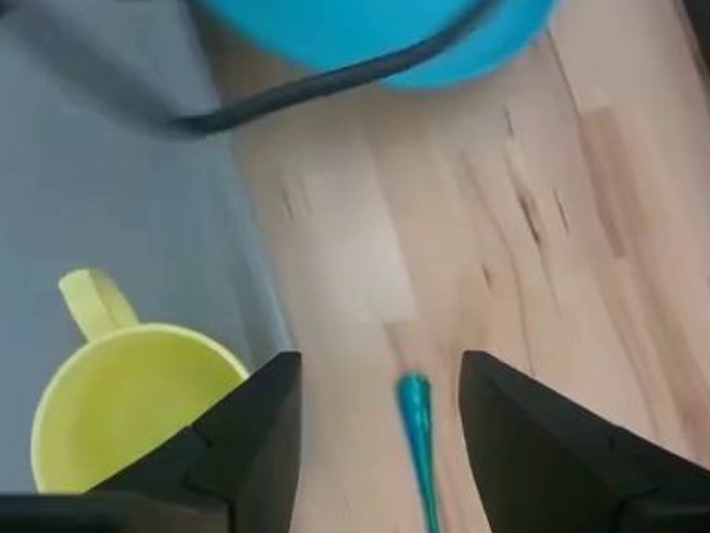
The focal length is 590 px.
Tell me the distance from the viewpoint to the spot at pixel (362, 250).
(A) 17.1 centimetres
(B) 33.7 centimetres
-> B
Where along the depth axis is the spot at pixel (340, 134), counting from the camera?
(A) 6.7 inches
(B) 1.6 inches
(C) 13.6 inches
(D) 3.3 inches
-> C
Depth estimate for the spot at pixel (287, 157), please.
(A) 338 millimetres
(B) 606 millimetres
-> A
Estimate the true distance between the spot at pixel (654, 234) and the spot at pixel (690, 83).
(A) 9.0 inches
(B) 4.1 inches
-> B
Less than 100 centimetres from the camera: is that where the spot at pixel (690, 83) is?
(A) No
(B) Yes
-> B
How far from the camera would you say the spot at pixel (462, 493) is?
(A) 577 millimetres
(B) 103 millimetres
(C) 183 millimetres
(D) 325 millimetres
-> D
